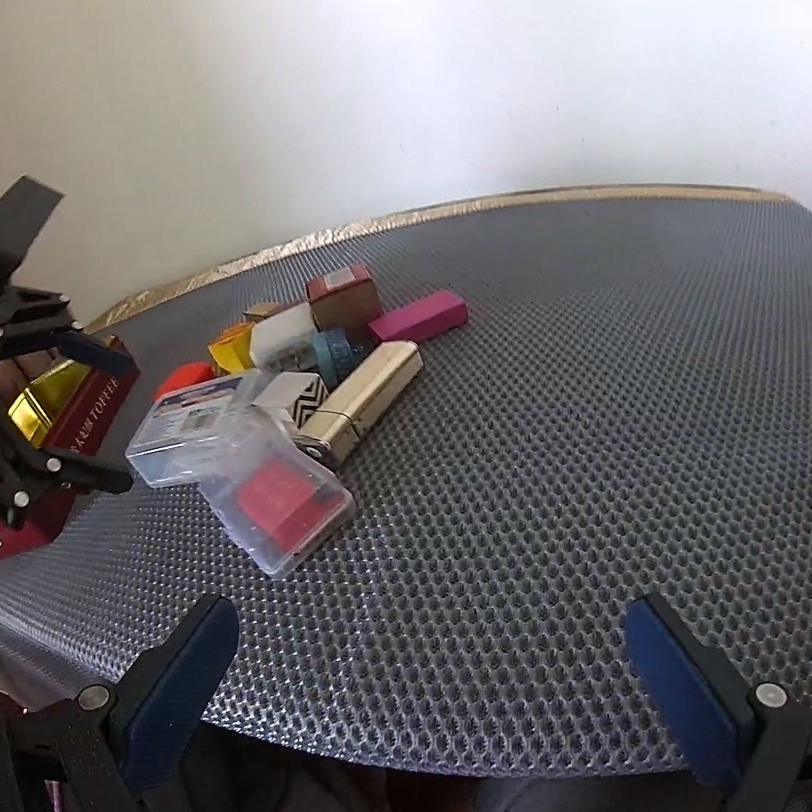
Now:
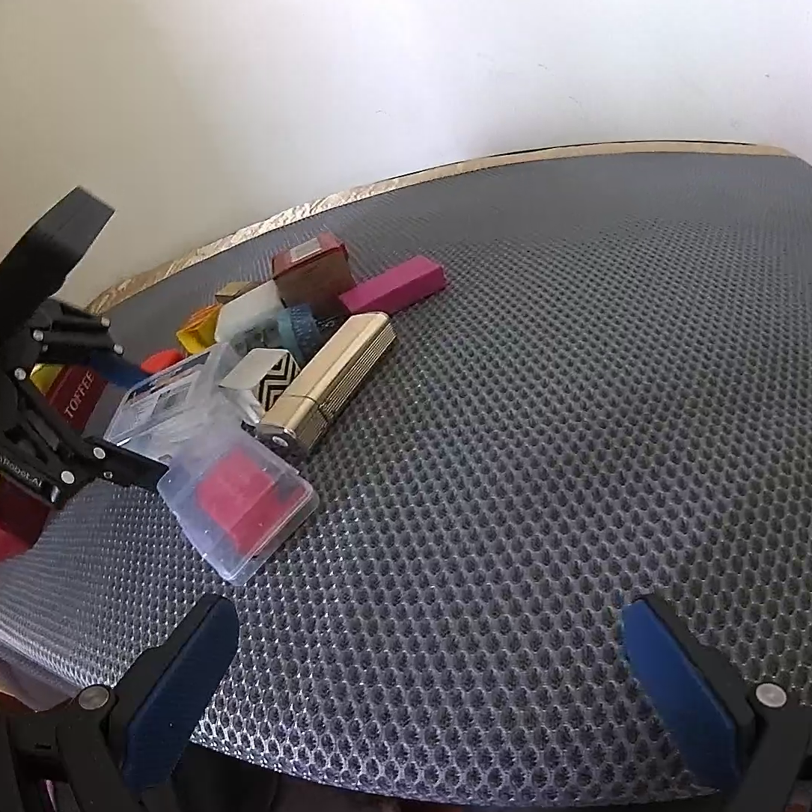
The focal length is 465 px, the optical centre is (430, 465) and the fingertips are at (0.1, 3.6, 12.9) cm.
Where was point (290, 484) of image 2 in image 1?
[331, 490]
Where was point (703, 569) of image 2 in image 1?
[703, 582]
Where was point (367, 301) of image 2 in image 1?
[396, 330]
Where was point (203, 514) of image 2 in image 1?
[243, 515]
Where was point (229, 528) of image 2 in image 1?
[272, 528]
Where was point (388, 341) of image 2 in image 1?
[416, 368]
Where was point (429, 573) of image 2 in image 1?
[459, 571]
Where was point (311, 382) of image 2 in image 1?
[345, 400]
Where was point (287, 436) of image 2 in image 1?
[322, 448]
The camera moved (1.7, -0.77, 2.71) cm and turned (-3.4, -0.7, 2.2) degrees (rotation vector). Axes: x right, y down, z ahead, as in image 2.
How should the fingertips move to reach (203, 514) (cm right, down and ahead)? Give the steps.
In image 1: (243, 515)
Lens distortion: too large to triangulate
Depth ~ 20.5 cm
Right of the camera ~ -11.0 cm
Down from the camera ~ 2.4 cm
From the fingertips = (right, down, depth) - fingertips = (-11.0, 2.4, 20.5) - (0.1, 3.6, 12.9) = (-11.1, -1.2, 7.6) cm
Between the fingers? no
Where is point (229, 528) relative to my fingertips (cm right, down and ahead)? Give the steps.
In image 1: (272, 528)
Lens distortion: too large to triangulate
Depth ~ 19.5 cm
Right of the camera ~ -9.0 cm
Down from the camera ~ 2.9 cm
From the fingertips = (right, down, depth) - fingertips = (-9.0, 2.9, 19.5) - (0.1, 3.6, 12.9) = (-9.1, -0.7, 6.6) cm
Between the fingers? no
